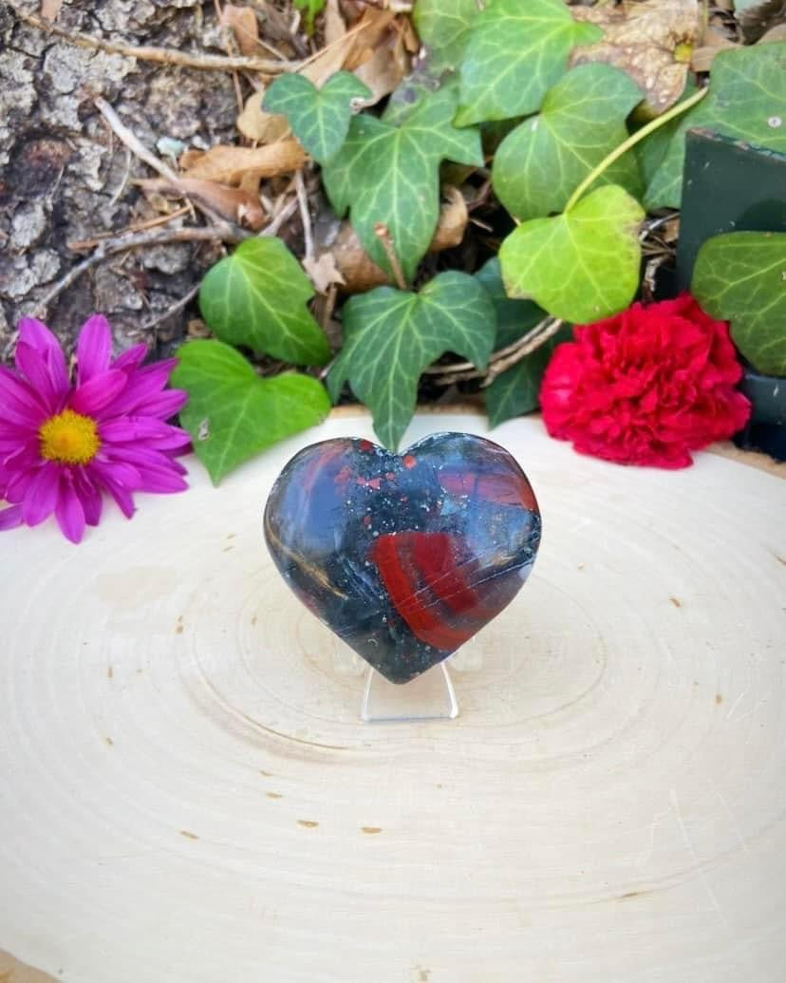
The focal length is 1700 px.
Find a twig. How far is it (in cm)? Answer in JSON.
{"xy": [160, 52], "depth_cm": 54.2}
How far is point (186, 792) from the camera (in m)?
0.401
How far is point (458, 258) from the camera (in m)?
0.592
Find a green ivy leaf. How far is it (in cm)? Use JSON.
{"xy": [399, 175], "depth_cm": 54.1}
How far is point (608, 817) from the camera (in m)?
0.393
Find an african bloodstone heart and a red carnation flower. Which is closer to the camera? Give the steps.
African bloodstone heart: at (403, 543), depth ≈ 40.0 cm
Red carnation flower: at (646, 387), depth ≈ 51.3 cm
Comparison: 40.0 < 51.3
Answer: african bloodstone heart
